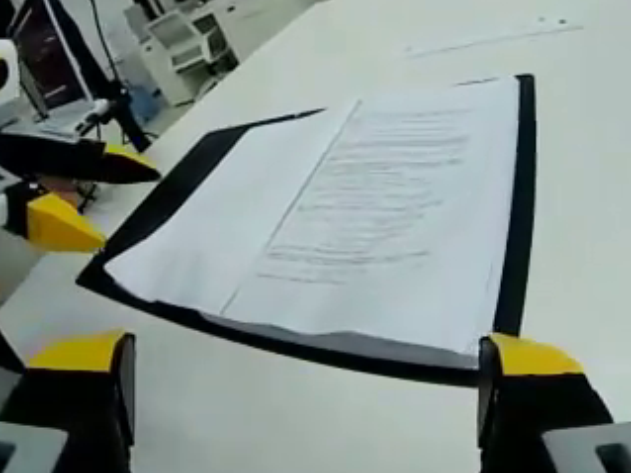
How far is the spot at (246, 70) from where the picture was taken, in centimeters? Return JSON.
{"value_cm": 85.0}
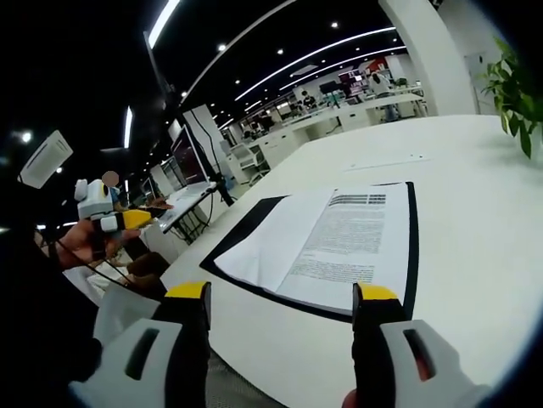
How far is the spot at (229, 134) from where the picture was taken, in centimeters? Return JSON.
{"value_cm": 512.9}
